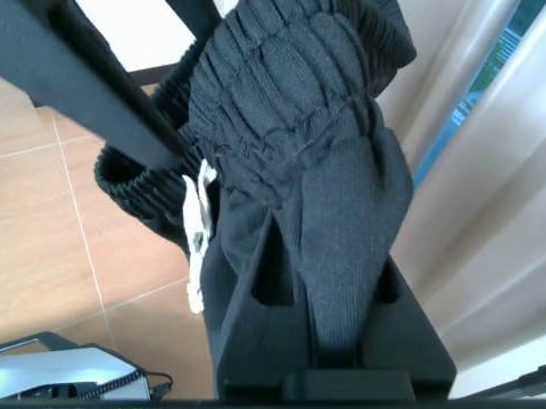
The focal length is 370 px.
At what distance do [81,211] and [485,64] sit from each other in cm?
135.8

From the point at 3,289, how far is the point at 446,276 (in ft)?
4.367

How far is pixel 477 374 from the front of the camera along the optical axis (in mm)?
909

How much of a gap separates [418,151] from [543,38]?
332 millimetres

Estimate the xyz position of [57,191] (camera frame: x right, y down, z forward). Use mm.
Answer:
(-829, -50, 1421)

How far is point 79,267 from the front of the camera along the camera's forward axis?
1.267m

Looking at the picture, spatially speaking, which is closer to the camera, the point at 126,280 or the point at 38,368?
the point at 38,368

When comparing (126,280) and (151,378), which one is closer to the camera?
(151,378)

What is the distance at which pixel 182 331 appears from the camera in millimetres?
1201

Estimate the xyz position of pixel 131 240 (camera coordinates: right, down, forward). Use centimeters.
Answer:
(-52.1, 13.2, 135.8)

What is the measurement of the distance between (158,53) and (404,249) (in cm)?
138.4

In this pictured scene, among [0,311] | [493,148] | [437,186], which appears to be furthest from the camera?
[0,311]

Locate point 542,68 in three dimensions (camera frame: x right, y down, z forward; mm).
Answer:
(402, -203, 530)

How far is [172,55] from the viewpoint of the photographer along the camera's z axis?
1718 millimetres

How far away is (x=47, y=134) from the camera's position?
1570 millimetres

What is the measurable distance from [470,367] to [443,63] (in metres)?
0.766

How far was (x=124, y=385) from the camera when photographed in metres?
0.931

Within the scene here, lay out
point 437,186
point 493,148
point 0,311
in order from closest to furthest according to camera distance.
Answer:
point 493,148
point 437,186
point 0,311

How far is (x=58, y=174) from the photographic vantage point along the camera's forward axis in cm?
146.5

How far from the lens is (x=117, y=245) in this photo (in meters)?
1.335

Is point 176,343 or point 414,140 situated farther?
point 176,343

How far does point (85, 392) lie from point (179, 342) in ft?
1.102

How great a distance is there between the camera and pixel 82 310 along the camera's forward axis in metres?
1.198
